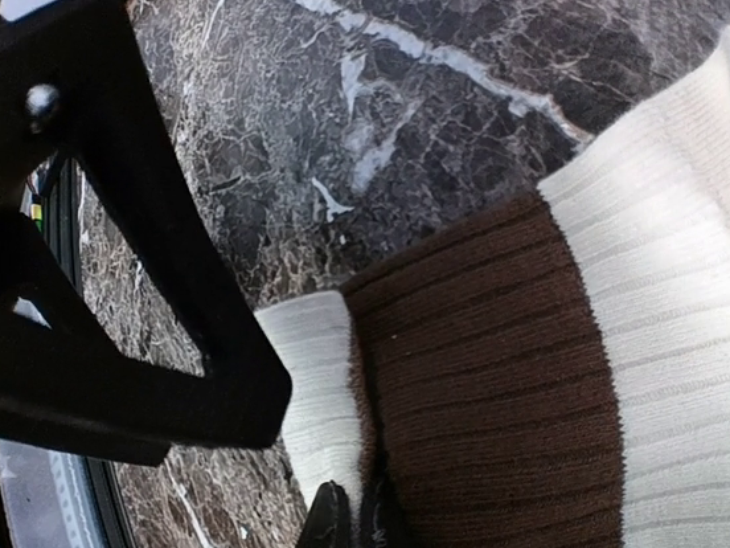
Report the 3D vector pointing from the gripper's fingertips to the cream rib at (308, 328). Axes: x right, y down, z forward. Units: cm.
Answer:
(-1.1, -3.9, 1.2)
